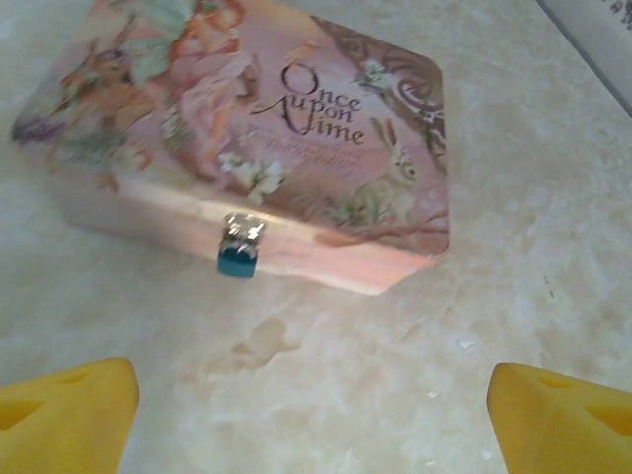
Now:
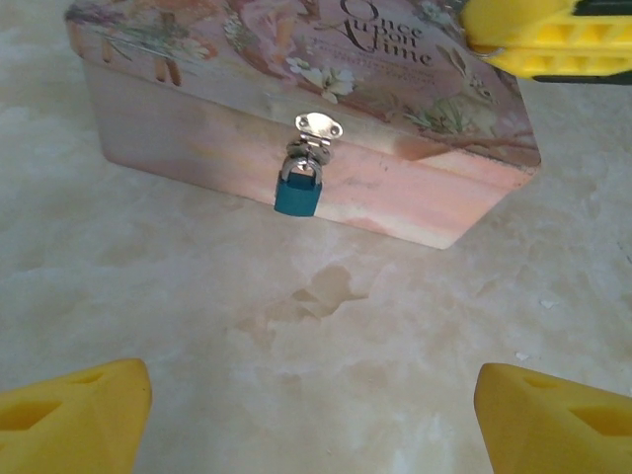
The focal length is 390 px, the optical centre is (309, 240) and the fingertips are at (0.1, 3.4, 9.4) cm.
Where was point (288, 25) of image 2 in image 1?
[225, 112]
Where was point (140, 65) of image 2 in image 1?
[82, 177]
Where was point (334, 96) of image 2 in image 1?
[260, 195]
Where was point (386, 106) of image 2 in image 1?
[309, 200]
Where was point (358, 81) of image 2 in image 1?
[286, 173]
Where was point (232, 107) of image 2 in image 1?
[167, 207]
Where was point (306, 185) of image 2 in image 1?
[242, 258]
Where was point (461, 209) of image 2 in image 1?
[383, 274]
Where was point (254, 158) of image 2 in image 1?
[196, 234]
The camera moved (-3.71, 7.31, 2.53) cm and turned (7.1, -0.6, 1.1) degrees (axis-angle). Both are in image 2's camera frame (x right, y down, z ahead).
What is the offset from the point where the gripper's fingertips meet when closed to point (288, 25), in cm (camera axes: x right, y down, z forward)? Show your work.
Match in image 1: (225, 112)
Lens distortion: small
With the camera's turn undone = (225, 112) rotated by (-7.1, 0.6, -1.1) degrees = (230, 165)
Disparity in y = 165 − 25 = 140 px
Pixels from centre = 165 − 240 = -75 px
Depth = (focal length × move down − pixels from centre × move ahead) ÷ disparity = (390 × 7.31 − (-75) × 2.53) ÷ 140 = (2850.9 − (-189.75)) ÷ 140 = 3040.65 ÷ 140 = 21.7 cm
Right of the camera = (x − centre x) × depth ÷ focal length = (288 − 309) × 21.7 ÷ 390 = -1.2 cm
Down from the camera = (y − centre y) × depth ÷ focal length = (25 − 240) × 21.7 ÷ 390 = -12.0 cm
Offset = (right, down, depth) − fingertips = (-1.2, -12.0, 21.7) − (0.1, 3.4, 9.4) = (-1.3, -15.4, 12.3) cm
Would closing now pinch that exact spot? no
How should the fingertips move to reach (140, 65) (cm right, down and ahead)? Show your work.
Match in image 1: (82, 177)
Lens distortion: small
With the camera's turn undone = (82, 177) rotated by (-7.1, 0.6, -1.1) degrees = (89, 230)
Disparity in y = 230 − 65 = 165 px
Pixels from centre = 230 − 240 = -10 px
Depth = (focal length × move down − pixels from centre × move ahead) ÷ disparity = (390 × 7.31 − (-10) × 2.53) ÷ 165 = (2850.9 − (-25.3)) ÷ 165 = 2876.2 ÷ 165 = 17.4 cm
Right of the camera = (x − centre x) × depth ÷ focal length = (140 − 309) × 17.4 ÷ 390 = -7.5 cm
Down from the camera = (y − centre y) × depth ÷ focal length = (65 − 240) × 17.4 ÷ 390 = -7.8 cm
Offset = (right, down, depth) − fingertips = (-7.5, -7.8, 17.4) − (0.1, 3.4, 9.4) = (-7.6, -11.2, 8.0) cm
Would closing now pinch that exact spot? no
